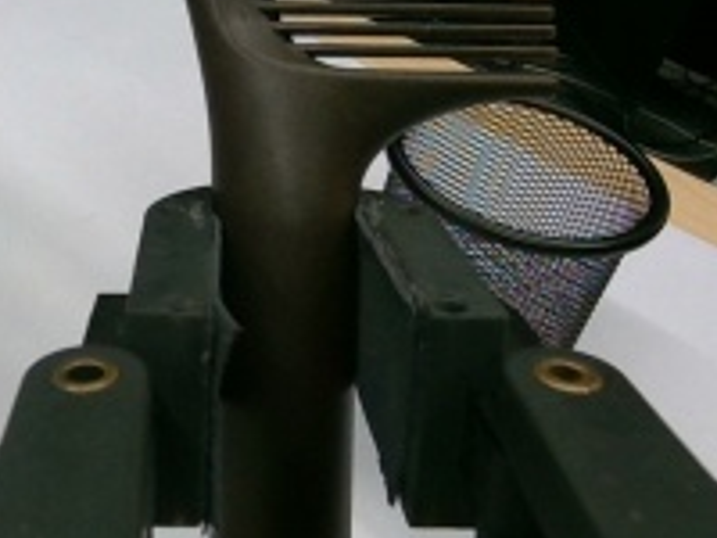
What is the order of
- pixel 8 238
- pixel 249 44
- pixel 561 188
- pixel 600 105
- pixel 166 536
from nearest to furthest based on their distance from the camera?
pixel 249 44
pixel 166 536
pixel 561 188
pixel 8 238
pixel 600 105

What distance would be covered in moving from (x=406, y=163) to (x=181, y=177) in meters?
0.163

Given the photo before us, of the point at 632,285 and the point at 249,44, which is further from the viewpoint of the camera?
the point at 632,285

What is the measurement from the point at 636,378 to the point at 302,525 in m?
0.278

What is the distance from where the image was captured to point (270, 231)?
0.281ft

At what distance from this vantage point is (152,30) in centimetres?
48.6

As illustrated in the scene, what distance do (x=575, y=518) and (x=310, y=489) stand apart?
1.57 inches

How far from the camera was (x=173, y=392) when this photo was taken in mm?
70

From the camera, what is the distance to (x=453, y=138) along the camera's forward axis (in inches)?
11.69

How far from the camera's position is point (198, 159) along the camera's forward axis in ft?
1.296

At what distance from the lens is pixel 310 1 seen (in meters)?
0.085

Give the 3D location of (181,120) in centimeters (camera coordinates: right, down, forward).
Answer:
(-9.8, -8.2, 41.7)

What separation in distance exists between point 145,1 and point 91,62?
0.097m

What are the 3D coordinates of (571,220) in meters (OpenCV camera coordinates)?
(0.075, -0.018, 0.298)

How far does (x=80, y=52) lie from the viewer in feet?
1.474

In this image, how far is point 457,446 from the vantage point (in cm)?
7.6

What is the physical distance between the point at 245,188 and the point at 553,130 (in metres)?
0.230

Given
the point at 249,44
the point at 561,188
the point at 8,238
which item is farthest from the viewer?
the point at 8,238

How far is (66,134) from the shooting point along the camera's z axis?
38.6 cm

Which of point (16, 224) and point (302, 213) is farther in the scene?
point (16, 224)

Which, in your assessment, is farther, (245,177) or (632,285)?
(632,285)

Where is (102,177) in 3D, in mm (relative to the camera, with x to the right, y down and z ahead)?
(-126, -45, 367)

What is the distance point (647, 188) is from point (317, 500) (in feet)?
0.681
